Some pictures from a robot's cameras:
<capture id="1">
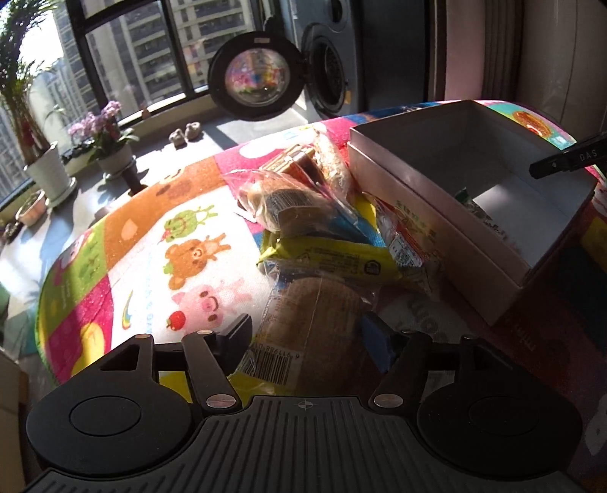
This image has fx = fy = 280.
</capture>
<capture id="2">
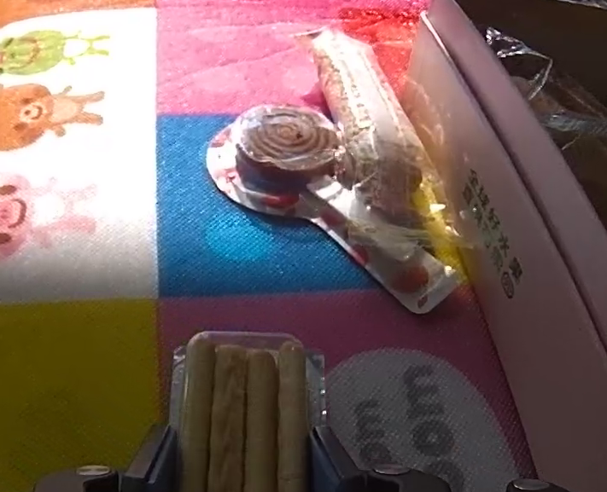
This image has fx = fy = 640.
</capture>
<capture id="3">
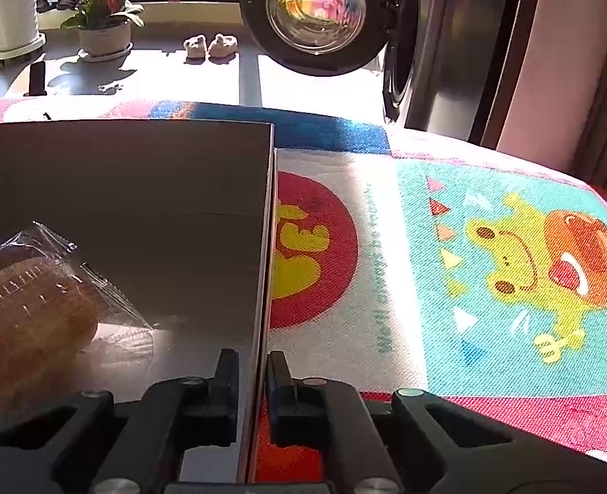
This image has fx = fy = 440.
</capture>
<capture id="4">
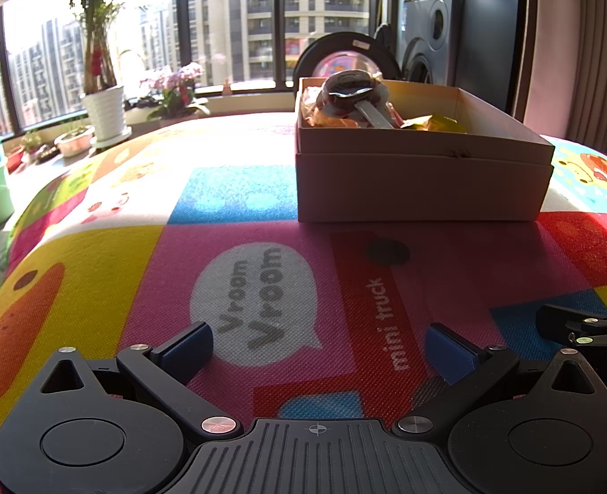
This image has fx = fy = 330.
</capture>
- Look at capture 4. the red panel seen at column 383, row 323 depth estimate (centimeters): 16.6
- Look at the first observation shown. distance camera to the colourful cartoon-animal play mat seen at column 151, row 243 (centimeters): 29.9
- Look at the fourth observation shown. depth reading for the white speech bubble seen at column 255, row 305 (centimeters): 18.0
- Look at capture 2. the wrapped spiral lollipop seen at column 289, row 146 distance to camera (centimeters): 25.0
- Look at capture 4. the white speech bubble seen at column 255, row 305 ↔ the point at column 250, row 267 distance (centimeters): 3.2
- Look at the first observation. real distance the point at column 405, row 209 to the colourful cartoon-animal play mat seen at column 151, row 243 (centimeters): 27.4
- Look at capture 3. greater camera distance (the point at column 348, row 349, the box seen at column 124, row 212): box seen at column 124, row 212
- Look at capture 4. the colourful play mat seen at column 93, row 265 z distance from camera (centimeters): 20.2
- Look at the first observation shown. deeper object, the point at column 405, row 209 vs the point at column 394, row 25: point at column 394, row 25
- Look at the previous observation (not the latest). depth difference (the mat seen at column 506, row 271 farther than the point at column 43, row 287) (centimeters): 10.1
